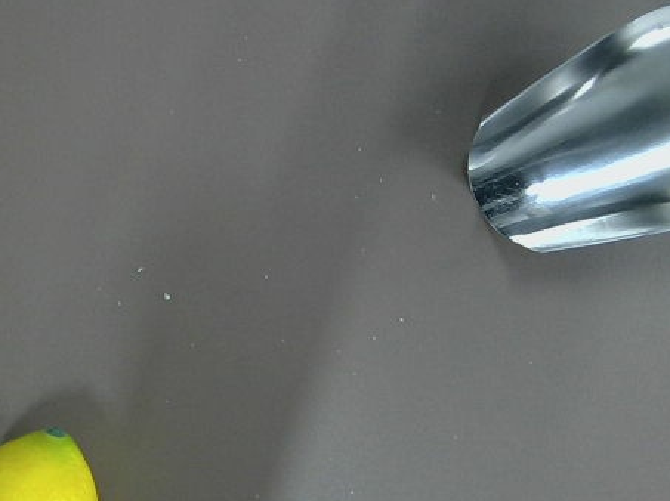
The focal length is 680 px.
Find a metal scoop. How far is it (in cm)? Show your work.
Position in the image: (651, 135)
Endpoints: (611, 35), (650, 232)
Size in pixels = √((650 - 611)² + (232 - 35)²) = 201 px
Physical size ≈ 9.6 cm
Depth = focal length · physical size / size in pixels = 680 · 9.6 / 201 = 32.5 cm
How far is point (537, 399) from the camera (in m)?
0.333
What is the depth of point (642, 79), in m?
0.322
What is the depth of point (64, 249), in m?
0.355
